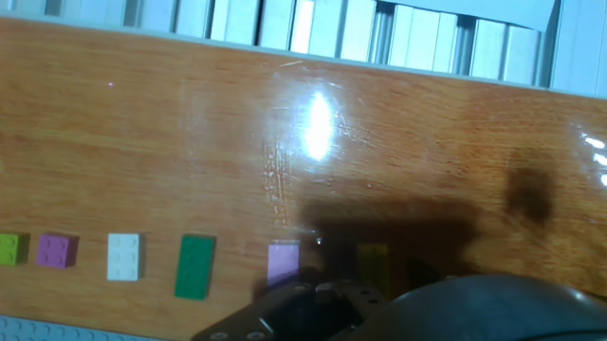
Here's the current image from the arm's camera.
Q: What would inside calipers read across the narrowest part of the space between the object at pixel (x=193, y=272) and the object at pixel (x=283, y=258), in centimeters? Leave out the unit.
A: 2.9
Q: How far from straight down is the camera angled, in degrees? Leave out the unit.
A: 2
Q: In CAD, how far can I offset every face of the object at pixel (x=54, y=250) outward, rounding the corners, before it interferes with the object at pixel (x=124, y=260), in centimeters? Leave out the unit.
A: 2.1
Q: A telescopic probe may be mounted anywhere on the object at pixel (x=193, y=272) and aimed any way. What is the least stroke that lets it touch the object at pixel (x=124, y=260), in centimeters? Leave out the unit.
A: 1.9
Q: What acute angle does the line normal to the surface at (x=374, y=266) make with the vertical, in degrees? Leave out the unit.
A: 1
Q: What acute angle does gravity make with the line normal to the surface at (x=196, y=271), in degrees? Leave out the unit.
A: 1
